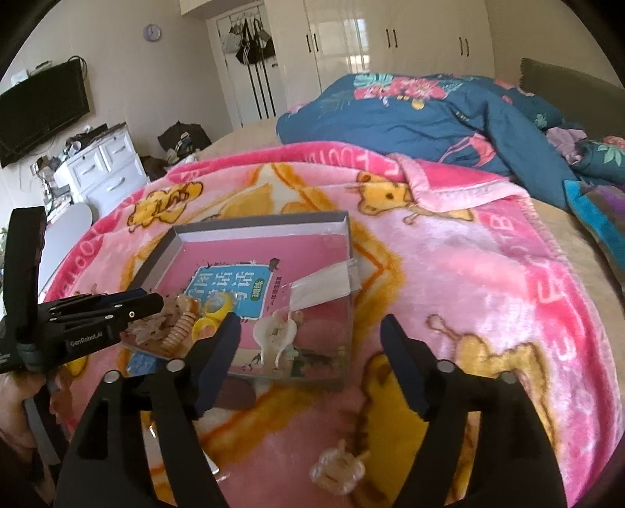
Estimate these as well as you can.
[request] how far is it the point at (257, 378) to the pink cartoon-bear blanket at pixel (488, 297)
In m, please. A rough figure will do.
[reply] 0.27
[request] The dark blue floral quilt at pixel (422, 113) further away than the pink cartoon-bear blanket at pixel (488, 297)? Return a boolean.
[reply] True
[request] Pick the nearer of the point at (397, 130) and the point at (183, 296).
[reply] point at (183, 296)
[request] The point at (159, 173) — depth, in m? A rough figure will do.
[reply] 1.38
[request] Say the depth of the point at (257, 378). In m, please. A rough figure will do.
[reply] 0.21
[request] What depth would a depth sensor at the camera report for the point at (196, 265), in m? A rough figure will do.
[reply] 0.34
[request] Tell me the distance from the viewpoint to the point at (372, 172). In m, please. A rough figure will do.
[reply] 0.44
